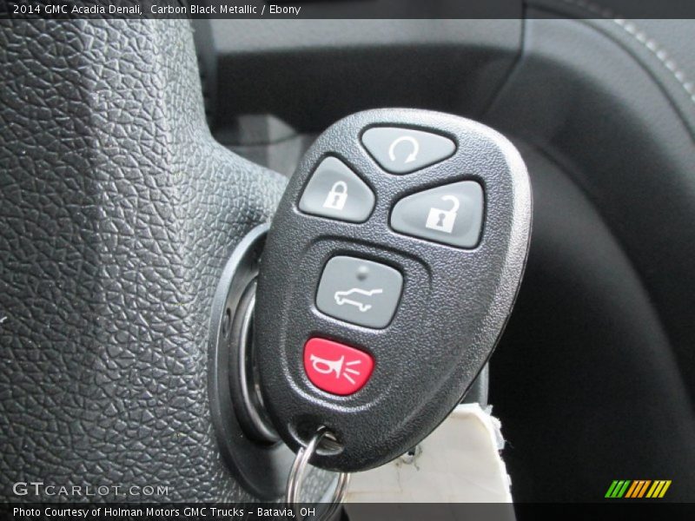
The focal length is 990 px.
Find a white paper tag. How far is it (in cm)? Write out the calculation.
Position in the image: (443, 466)
Endpoints: (346, 499), (502, 445)
Size in the image = sqrt((502 - 346)^2 + (499 - 445)^2) = 165 px
Real size ≈ 3.0 cm
Depth = focal length * real size / size in the image = 990 * 3.0 / 165 = 18.0 cm
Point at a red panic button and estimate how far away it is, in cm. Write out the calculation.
Position in the image: (336, 366)
Endpoints: (304, 354), (368, 379)
Size in the image = sqrt((368 - 304)^2 + (379 - 354)^2) = 69 px
Real size ≈ 1.1 cm
Depth = focal length * real size / size in the image = 990 * 1.1 / 69 = 15.8 cm
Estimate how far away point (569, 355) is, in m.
0.241
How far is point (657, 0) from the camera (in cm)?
22.2
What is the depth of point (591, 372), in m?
0.234
